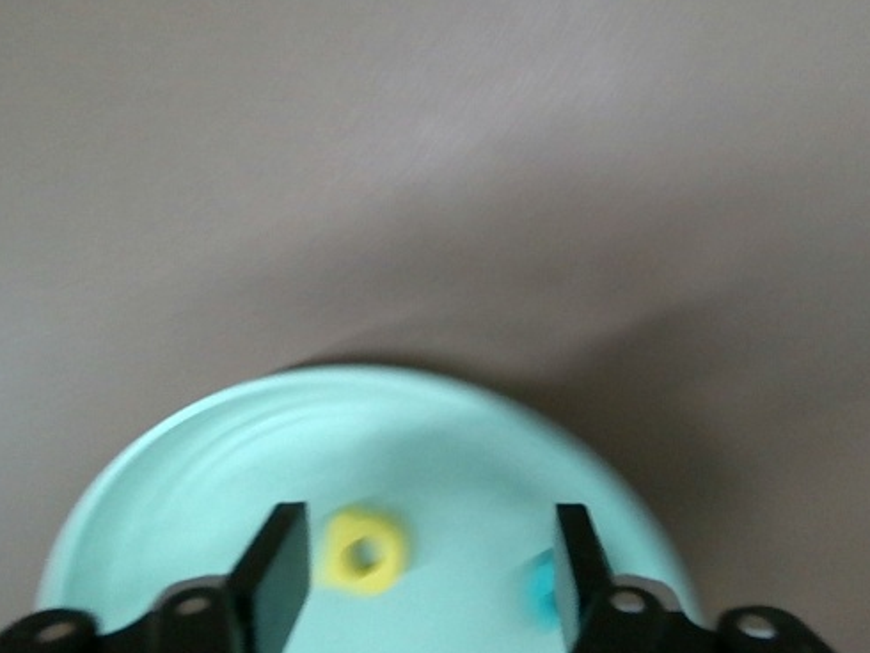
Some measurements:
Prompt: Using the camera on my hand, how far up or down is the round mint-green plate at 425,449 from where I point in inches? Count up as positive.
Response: +0.2

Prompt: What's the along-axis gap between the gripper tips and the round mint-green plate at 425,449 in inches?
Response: 1.9

